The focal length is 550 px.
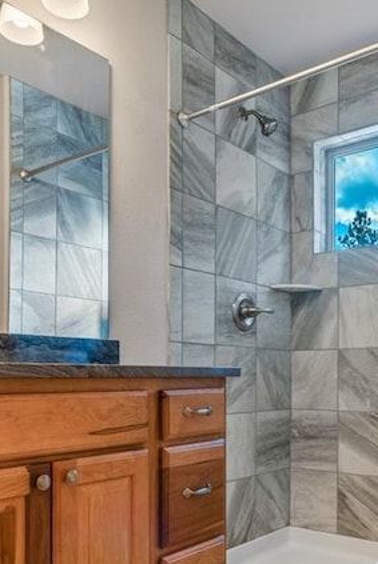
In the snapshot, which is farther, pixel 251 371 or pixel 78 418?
pixel 251 371

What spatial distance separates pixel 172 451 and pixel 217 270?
112 centimetres

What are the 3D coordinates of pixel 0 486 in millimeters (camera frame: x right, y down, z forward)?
(-365, 405, 1072)

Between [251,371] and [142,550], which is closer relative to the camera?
[142,550]

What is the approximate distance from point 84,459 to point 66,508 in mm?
114

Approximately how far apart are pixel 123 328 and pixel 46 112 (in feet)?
2.41

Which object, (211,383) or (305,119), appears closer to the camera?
(211,383)

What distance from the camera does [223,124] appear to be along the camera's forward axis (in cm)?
256

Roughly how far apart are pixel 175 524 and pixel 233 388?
1036 mm

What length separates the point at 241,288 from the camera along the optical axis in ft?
8.28

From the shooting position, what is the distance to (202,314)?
90.9 inches

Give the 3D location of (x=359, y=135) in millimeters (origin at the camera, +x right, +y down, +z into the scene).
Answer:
(838, -686, 2751)

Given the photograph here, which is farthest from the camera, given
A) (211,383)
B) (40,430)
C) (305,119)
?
(305,119)

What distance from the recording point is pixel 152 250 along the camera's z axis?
85.9 inches

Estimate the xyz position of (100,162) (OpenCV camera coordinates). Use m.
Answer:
(-0.29, -0.39, 2.07)

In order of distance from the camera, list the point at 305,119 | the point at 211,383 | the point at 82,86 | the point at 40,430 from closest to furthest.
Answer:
the point at 40,430
the point at 211,383
the point at 82,86
the point at 305,119

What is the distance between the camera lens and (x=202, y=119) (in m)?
2.46

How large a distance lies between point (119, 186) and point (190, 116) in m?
0.45

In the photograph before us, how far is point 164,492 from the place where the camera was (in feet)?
4.56

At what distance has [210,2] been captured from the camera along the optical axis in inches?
98.3

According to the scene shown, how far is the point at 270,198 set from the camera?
9.12 ft

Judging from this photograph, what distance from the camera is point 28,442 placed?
113 centimetres

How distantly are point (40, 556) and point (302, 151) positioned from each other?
2356 mm
